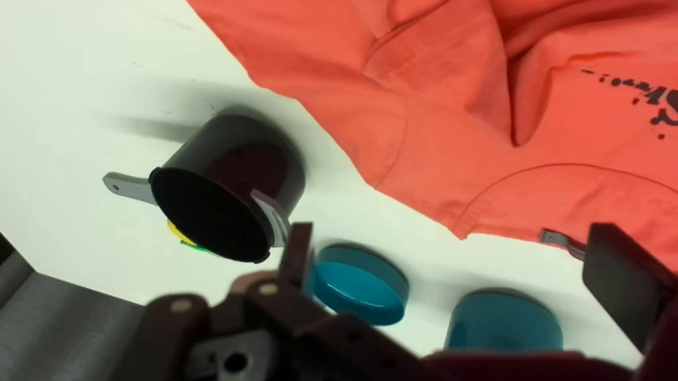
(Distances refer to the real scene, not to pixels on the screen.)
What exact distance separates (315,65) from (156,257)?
47.2 centimetres

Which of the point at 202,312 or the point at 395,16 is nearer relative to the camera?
the point at 202,312

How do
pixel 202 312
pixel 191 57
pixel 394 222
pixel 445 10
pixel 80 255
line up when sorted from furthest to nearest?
pixel 80 255 > pixel 394 222 > pixel 191 57 > pixel 445 10 > pixel 202 312

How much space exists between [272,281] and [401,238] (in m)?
0.376

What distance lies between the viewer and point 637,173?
12.90 inches

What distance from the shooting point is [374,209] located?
0.469 m

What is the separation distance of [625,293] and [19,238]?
3.133 feet

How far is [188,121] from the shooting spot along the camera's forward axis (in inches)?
18.35

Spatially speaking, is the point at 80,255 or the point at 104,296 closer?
the point at 80,255

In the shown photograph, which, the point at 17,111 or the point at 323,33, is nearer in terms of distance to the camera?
the point at 323,33

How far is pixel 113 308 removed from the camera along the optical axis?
1136 mm

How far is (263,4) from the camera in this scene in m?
0.342

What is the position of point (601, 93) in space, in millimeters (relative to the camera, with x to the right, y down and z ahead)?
(157, -58, 296)

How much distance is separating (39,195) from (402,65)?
0.599 metres

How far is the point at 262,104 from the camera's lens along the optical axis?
1.367 feet

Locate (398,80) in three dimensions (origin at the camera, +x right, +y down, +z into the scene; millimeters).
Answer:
(40, -75, 337)

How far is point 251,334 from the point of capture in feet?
0.370

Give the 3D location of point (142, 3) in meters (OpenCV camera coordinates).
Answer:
(-0.150, -0.143, 0.382)

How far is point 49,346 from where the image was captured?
3.574 feet

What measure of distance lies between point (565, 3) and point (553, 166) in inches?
4.71

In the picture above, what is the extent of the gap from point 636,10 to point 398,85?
14.3cm

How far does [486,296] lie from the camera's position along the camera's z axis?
0.483m

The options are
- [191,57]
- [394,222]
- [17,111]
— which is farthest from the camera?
[17,111]
